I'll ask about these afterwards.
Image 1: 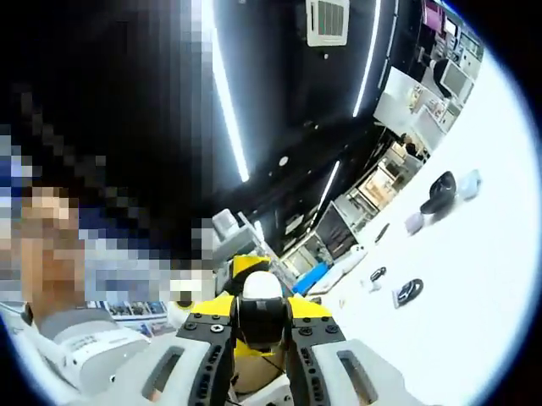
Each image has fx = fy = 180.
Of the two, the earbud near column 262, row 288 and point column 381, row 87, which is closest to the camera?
earbud near column 262, row 288

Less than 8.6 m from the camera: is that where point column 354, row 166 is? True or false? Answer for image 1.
True

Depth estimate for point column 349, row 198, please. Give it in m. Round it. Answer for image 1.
5.0

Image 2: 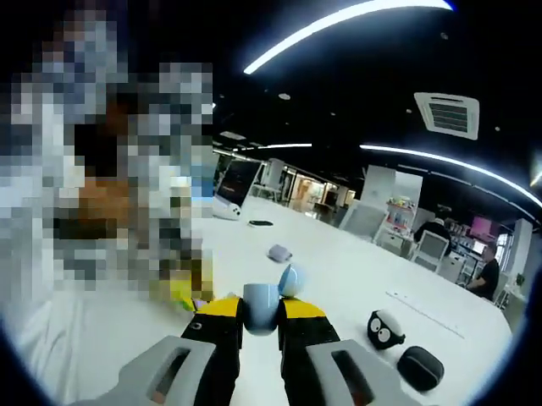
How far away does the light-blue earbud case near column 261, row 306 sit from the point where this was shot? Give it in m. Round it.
0.1

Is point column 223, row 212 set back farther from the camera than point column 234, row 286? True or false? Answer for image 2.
True

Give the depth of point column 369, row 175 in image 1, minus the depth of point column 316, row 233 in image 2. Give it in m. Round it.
3.8

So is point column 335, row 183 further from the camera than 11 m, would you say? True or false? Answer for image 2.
False

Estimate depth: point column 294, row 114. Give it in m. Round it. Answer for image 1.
2.6

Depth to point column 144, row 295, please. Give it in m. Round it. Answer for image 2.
0.2

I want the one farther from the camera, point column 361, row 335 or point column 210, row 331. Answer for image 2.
point column 361, row 335

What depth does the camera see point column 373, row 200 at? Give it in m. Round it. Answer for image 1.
4.5

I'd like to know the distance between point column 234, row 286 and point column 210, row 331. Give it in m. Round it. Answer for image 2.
0.2

